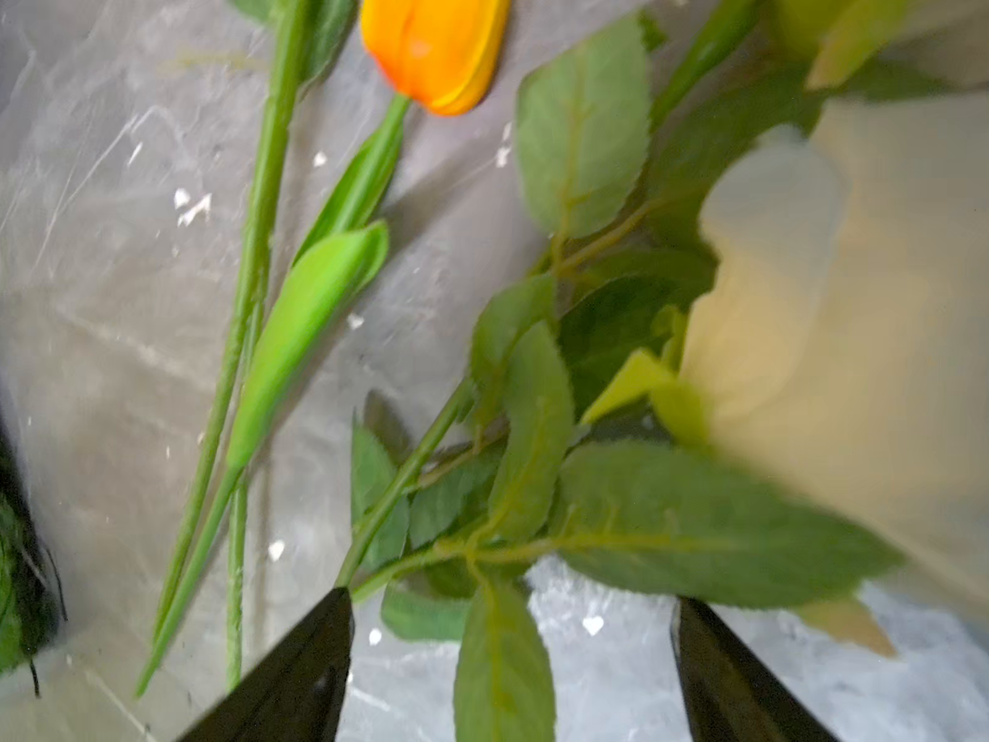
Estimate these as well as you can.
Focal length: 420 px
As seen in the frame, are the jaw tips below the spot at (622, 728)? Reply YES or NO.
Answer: NO.
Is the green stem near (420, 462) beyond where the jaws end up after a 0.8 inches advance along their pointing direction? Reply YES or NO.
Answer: YES
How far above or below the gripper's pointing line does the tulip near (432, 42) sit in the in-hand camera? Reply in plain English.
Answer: Go 4.4 inches up.
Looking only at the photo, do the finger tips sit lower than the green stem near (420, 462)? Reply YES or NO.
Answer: YES.
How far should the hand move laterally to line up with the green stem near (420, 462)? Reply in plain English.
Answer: My estimate is 1.1 inches left.
